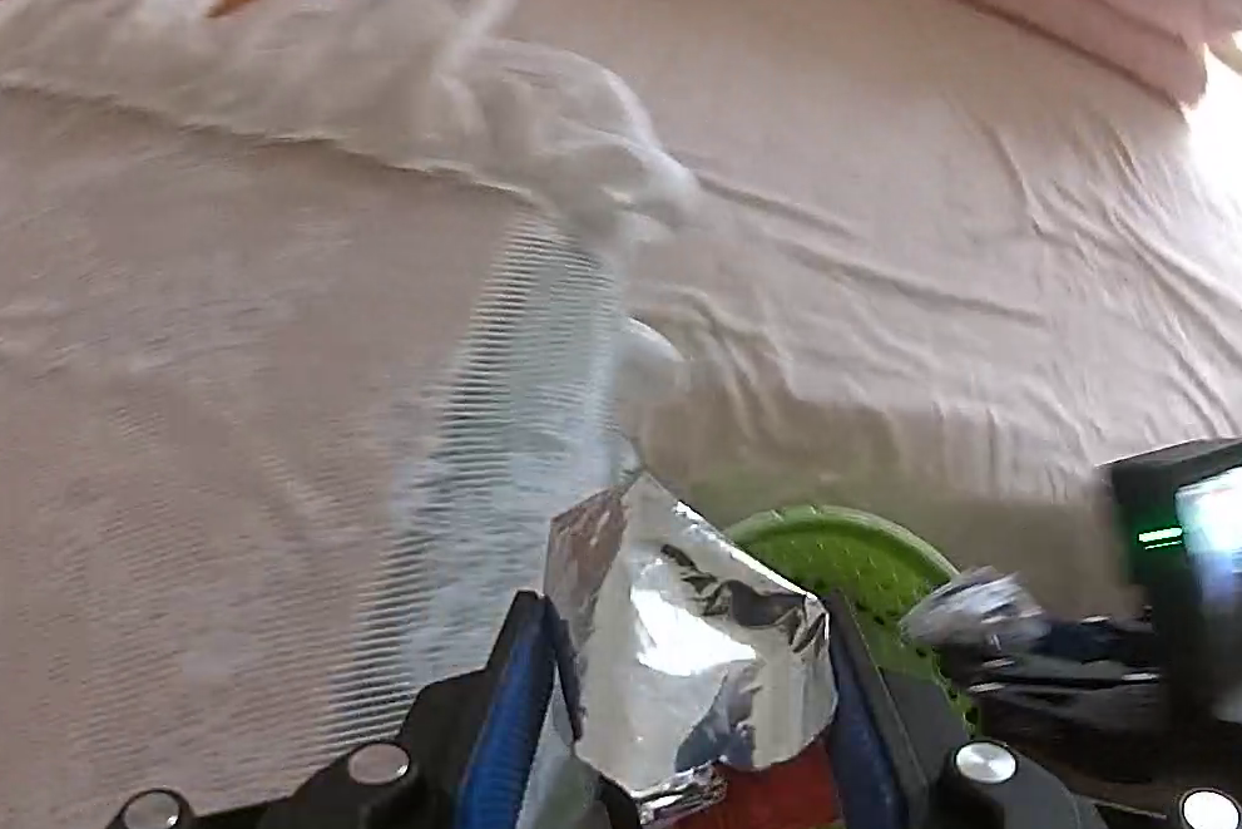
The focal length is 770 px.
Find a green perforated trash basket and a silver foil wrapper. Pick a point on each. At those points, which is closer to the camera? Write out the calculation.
Green perforated trash basket: at (861, 558), depth ≈ 57.0 cm
Silver foil wrapper: at (701, 654), depth ≈ 10.7 cm
Depths: 10.7 < 57.0
Closer to the camera: silver foil wrapper
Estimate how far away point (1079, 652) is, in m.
0.302
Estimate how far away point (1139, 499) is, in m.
0.212
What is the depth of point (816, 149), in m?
0.761
